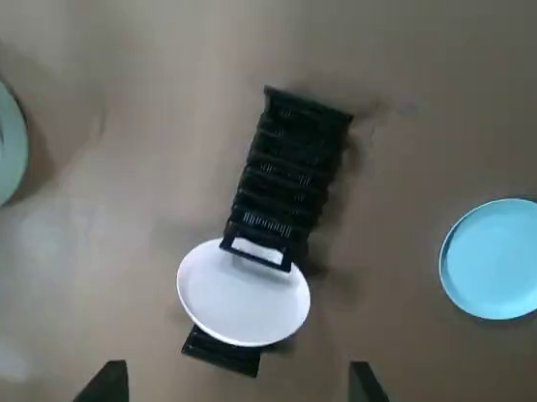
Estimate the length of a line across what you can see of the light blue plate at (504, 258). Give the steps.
Actual size ~ 18.6 cm
Edge pixels: (504, 199), (504, 319)
Size in the image = 319 - 199 = 120 px
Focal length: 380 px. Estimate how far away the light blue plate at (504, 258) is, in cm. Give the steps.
Depth = focal length * actual size / size in the image = 380 * 18.6 / 120 = 58.9 cm
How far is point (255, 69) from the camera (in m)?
0.544
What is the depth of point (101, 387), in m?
0.118
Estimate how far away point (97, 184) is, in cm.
60.2
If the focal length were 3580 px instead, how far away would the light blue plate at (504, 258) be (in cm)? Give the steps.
Depth = focal length * actual size / size in the image = 3580 * 18.6 / 120 = 554.9 cm
